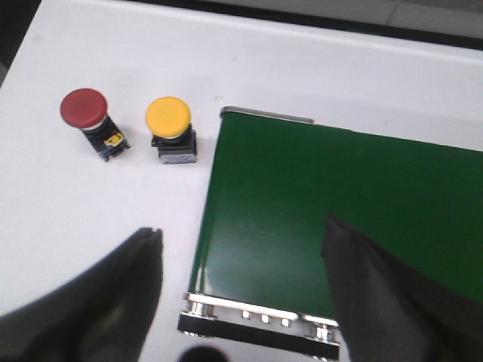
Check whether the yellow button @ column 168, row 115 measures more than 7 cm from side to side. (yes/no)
No.
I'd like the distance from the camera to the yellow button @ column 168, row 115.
Around 31.1 cm.
